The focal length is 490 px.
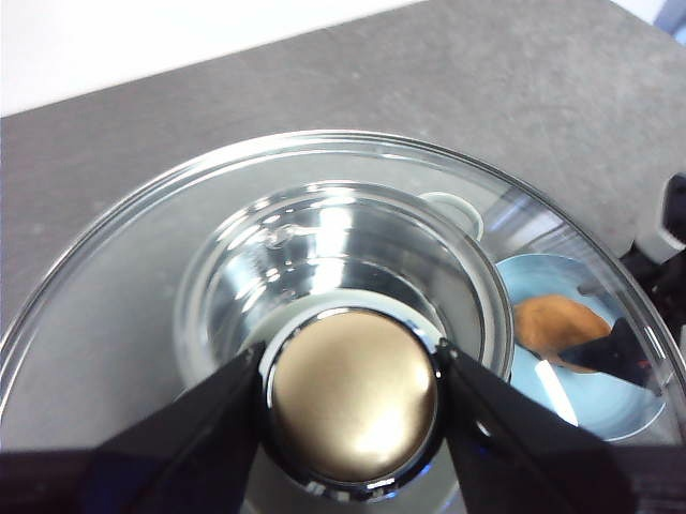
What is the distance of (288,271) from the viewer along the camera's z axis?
0.620 feet

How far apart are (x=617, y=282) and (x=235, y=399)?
0.467 ft

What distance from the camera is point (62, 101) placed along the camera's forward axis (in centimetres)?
66.8

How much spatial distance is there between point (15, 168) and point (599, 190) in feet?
2.382

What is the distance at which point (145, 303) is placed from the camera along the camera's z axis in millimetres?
198

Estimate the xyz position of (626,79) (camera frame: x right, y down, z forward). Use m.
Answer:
(0.434, -0.281, 0.771)

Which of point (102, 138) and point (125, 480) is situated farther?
point (102, 138)

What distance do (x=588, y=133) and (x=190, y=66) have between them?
23.00 inches

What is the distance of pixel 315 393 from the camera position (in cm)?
10.4

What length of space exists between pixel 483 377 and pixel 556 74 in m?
0.789

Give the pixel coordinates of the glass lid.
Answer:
(130, 311)

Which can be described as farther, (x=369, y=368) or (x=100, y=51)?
(x=100, y=51)

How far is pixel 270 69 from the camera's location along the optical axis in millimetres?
731

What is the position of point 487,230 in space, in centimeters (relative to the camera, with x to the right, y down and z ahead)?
(5.4, -1.1, 19.4)

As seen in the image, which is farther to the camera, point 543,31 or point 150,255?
point 543,31

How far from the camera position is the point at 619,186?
63.3cm

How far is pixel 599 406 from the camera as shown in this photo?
466 millimetres

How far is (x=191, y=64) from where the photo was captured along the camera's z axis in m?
0.731
